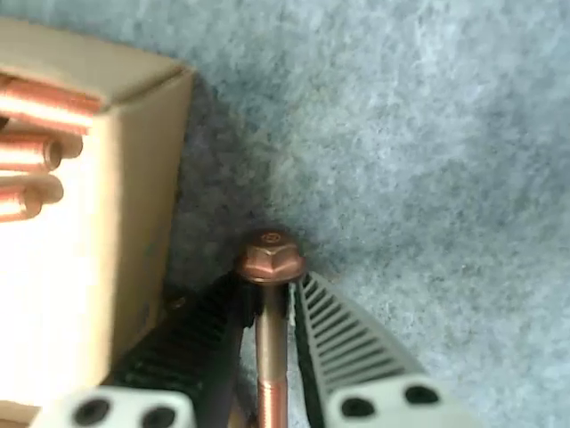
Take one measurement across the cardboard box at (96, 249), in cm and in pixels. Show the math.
Real size: about 7.4 cm
Edges: (96, 40), (96, 383)
Size in the image = 383 - 40 = 343 px
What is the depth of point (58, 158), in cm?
10.6
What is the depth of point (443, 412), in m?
0.072
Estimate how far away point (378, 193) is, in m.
0.118
